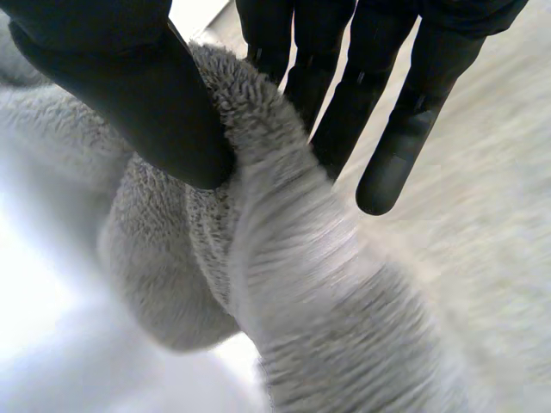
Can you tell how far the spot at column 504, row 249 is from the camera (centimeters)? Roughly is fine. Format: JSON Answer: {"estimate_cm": 54}
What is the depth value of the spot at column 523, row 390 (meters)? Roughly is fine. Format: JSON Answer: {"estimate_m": 0.52}
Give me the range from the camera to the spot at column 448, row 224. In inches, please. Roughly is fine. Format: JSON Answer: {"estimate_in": 23}
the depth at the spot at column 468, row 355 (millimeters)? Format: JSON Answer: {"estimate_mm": 560}
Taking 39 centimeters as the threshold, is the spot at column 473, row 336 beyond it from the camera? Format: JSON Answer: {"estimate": true}
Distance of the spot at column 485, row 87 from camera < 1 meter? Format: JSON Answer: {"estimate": true}
